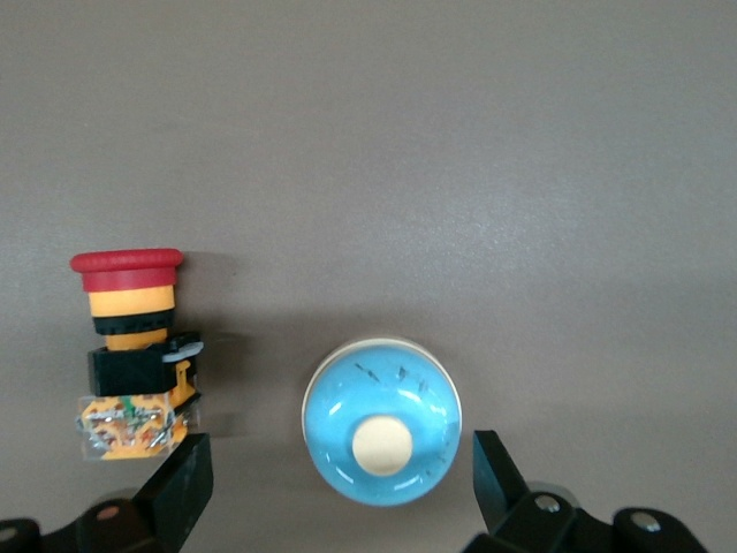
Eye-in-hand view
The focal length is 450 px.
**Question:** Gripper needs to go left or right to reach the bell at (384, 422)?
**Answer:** Right

